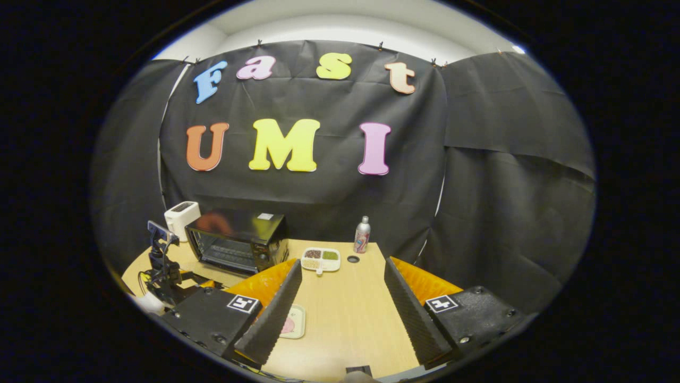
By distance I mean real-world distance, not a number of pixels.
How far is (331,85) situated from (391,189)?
0.75 meters

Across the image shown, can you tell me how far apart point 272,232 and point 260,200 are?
422mm

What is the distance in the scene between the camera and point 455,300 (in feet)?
0.20

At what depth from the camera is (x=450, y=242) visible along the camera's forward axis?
78.3cm

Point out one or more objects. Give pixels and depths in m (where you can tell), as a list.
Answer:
- wooden table [345, 318]: 0.353 m
- oven [236, 239]: 0.419 m
- tray [297, 314]: 0.353 m
- dark ring [353, 259]
- small can [362, 233]: 0.714 m
- divided dish [320, 258]: 0.636 m

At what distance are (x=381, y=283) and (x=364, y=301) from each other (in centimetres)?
11.9

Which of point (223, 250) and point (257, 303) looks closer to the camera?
point (257, 303)

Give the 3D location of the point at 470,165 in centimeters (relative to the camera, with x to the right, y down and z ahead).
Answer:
(69.1, -18.3, 70.1)

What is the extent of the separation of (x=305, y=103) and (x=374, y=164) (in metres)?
0.53

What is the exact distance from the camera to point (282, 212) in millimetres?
864

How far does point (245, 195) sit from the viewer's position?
0.81 meters

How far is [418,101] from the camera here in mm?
799

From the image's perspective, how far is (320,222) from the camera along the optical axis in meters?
0.90

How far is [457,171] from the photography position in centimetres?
79.8

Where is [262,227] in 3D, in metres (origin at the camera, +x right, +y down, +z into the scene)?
(-0.259, 0.117, 0.509)

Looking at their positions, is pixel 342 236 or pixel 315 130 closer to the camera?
pixel 315 130

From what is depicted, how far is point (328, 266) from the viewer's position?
1.945 ft

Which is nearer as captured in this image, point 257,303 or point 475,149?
point 257,303
